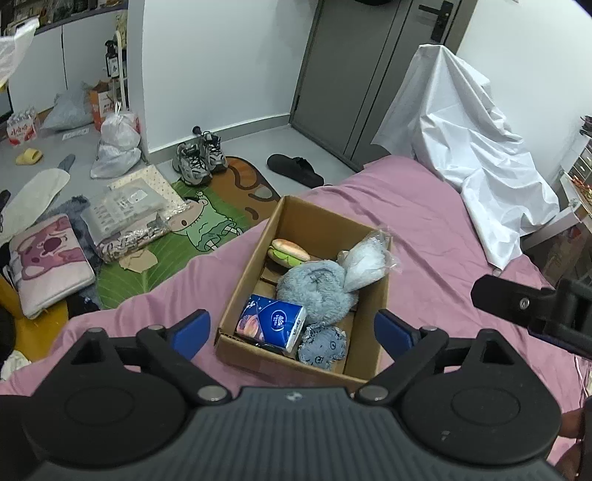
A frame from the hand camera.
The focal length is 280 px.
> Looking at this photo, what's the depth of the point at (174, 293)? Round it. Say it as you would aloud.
Thirty-one centimetres.
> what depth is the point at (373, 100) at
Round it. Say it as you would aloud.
One hundred thirteen centimetres.
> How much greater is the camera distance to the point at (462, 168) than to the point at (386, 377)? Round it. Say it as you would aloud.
Fifty-six centimetres.
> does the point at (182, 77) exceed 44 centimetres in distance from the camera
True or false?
True.
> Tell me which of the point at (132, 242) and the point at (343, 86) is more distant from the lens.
The point at (343, 86).
